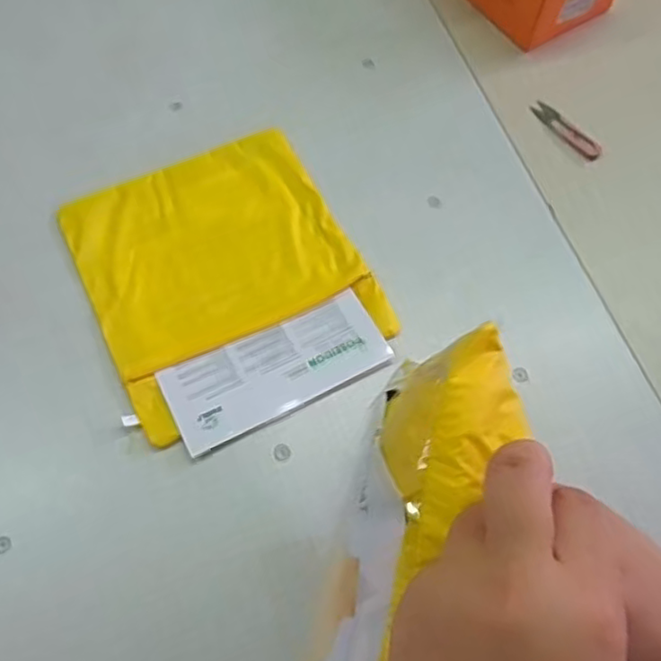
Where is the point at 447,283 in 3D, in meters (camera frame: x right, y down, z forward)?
(0.120, -0.048, 0.659)

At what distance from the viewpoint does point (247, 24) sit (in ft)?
2.728

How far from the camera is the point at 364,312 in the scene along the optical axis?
0.638 m

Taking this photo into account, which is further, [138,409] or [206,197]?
[206,197]

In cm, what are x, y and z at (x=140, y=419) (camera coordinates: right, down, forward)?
(-17.3, 8.2, 58.9)

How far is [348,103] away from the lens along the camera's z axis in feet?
2.592

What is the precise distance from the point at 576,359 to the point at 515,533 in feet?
1.511

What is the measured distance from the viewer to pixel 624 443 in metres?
0.592

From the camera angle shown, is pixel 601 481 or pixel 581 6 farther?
pixel 581 6

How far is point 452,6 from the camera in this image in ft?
2.887

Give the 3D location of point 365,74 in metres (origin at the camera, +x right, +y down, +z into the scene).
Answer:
(0.044, -0.319, 0.807)

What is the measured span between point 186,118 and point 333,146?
7.09 inches

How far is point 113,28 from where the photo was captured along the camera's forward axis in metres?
0.835

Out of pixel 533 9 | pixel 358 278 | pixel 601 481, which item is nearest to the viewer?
pixel 601 481

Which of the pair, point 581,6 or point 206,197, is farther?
point 581,6

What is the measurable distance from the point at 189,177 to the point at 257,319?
0.630 feet

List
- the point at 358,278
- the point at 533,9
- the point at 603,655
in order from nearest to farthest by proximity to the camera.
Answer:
the point at 603,655 < the point at 358,278 < the point at 533,9

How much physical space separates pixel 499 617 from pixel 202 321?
493 millimetres

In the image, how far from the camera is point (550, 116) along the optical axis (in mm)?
765

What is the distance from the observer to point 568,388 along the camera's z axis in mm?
615

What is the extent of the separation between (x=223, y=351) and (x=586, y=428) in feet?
1.151

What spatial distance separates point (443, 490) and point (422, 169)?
1.800 ft

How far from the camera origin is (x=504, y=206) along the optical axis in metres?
0.706
